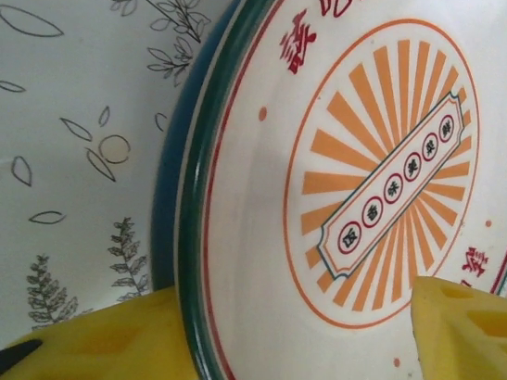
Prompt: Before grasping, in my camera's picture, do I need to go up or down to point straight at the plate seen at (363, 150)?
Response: It's up.

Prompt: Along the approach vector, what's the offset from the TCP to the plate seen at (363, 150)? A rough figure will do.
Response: About 2 in.

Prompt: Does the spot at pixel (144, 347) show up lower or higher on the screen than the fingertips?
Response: The spot at pixel (144, 347) is lower in the camera image.

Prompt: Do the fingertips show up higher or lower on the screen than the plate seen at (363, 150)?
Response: The fingertips are lower in the image.

